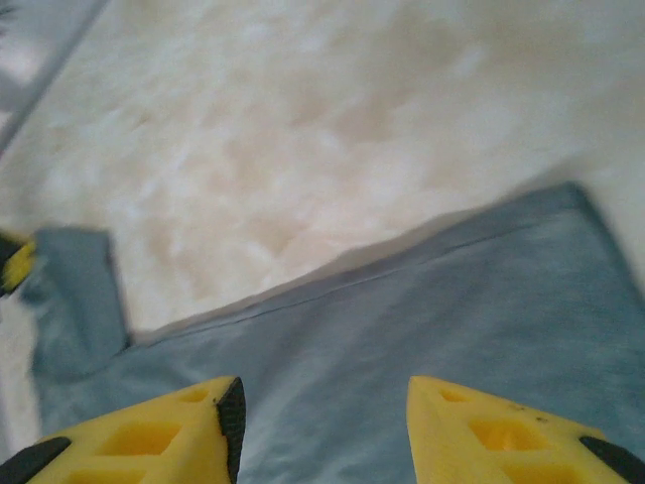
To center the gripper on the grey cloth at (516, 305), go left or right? right
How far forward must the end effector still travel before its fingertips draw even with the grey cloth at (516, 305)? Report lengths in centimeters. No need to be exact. 8 cm
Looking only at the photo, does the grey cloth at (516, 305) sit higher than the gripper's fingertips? yes
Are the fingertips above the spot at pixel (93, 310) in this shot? no
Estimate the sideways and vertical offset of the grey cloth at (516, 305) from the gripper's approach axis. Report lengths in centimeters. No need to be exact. 9 cm right; 3 cm down
